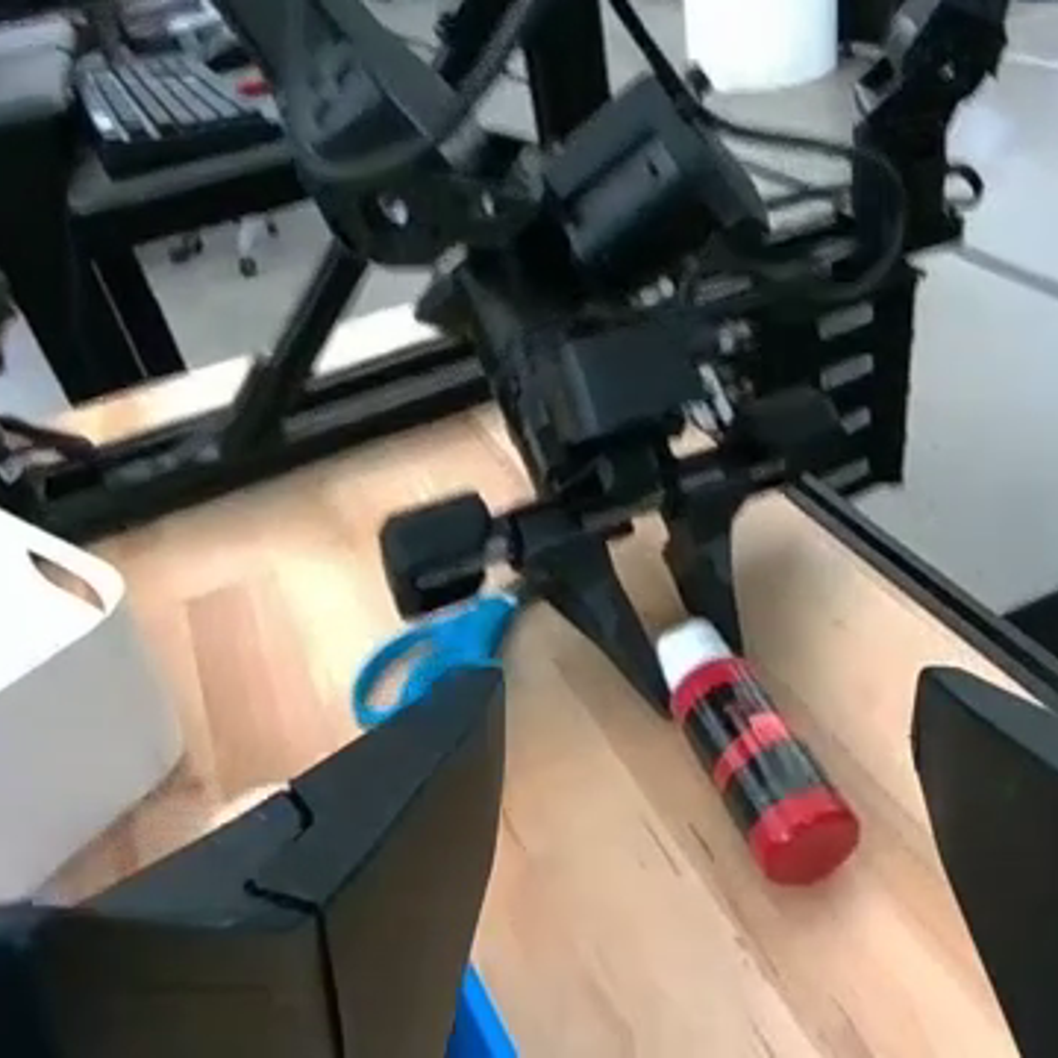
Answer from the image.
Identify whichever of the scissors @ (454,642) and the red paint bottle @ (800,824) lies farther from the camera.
The scissors, it's more distant.
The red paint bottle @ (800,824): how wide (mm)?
I'd say 28 mm.
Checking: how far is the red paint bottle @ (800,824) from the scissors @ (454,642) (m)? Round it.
I'd say 0.17 m.
